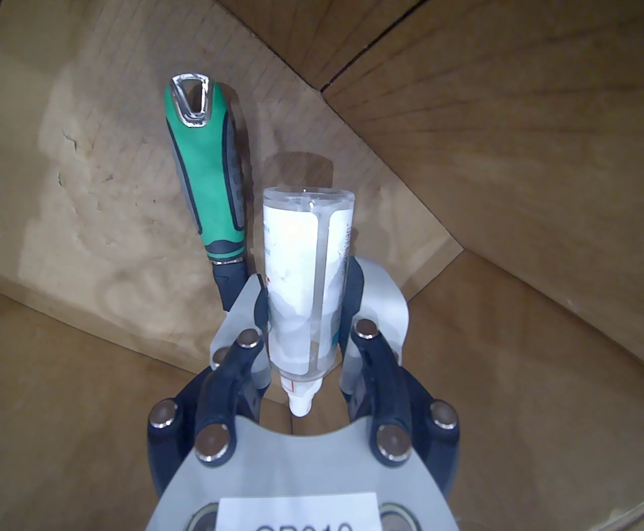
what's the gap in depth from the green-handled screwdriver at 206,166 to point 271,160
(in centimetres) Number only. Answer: 2.4
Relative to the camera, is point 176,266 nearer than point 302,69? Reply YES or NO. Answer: NO.
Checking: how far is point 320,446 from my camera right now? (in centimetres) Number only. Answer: 5.8
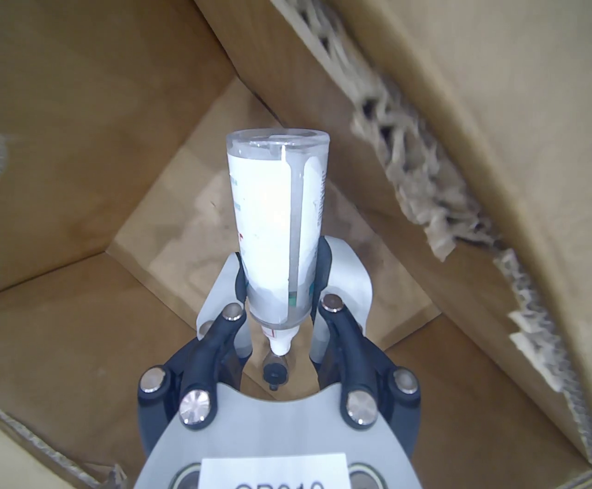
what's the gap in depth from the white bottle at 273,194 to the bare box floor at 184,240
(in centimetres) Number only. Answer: 14.1
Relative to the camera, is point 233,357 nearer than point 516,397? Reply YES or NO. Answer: YES.
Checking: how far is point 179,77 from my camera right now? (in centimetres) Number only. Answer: 12.6
